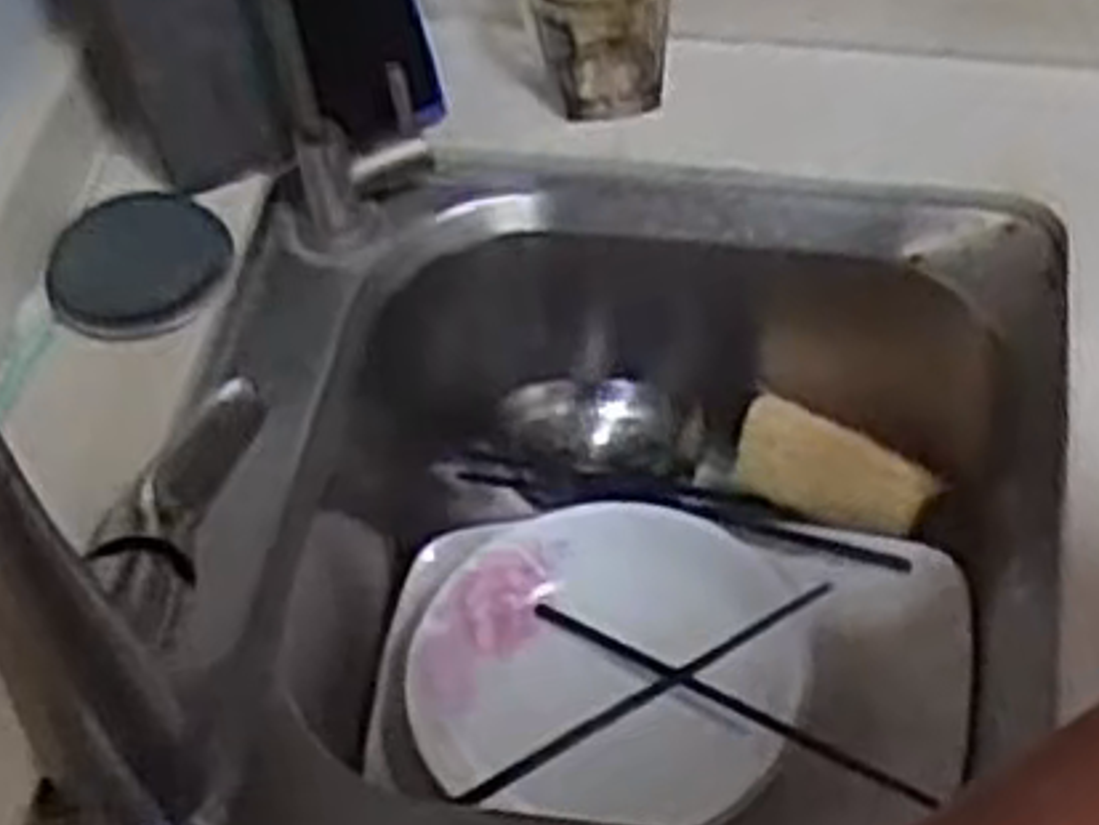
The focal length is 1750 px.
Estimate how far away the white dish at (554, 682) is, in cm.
86.4
